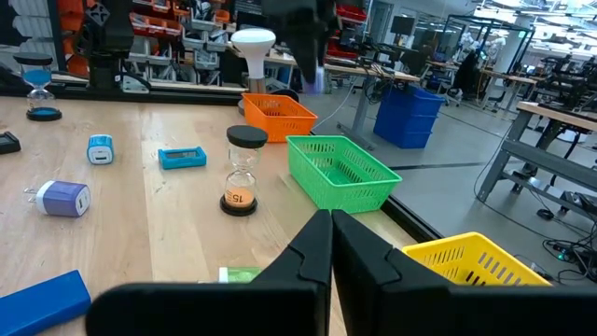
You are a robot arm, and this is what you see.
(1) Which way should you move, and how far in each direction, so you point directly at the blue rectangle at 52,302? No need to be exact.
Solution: 19 cm left / 11 cm down
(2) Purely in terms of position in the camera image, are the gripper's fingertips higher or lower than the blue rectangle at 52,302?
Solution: Higher
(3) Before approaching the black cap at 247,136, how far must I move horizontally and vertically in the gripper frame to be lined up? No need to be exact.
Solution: 7 cm left / 3 cm down
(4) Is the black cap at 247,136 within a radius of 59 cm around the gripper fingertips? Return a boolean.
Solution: True
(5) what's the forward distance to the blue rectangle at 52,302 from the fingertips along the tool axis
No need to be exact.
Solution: 7 cm
